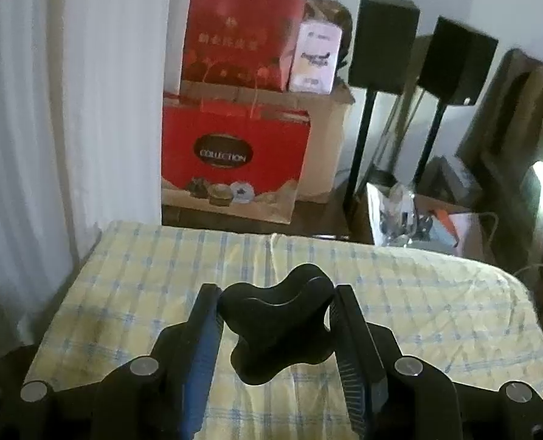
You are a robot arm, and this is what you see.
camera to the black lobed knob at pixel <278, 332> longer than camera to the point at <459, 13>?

Nope

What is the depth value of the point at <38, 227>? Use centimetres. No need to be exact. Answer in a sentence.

The point at <38, 227> lies at roughly 43 cm from the camera.

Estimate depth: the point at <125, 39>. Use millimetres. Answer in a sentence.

The distance from the camera to the point at <125, 39> is 446 mm.

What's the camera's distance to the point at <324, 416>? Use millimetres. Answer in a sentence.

Looking through the camera, the point at <324, 416> is about 305 mm away.

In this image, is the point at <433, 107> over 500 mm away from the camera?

Yep

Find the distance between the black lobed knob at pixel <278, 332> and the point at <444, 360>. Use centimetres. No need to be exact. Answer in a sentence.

The segment joining the black lobed knob at pixel <278, 332> and the point at <444, 360> has a length of 34 cm.

